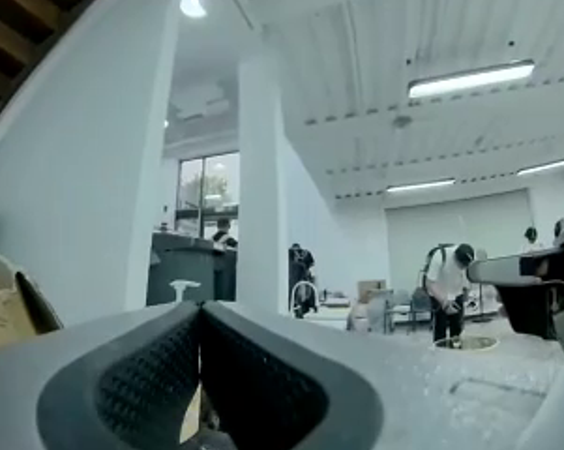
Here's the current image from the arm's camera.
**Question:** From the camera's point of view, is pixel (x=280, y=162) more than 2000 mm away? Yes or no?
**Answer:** no

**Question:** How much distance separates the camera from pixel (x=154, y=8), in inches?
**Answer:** 40.2

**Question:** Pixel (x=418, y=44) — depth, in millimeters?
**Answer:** 2160

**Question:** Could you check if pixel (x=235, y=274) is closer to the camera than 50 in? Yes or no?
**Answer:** no

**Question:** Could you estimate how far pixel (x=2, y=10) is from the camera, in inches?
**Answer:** 29.8

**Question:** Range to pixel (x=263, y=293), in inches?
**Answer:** 61.7

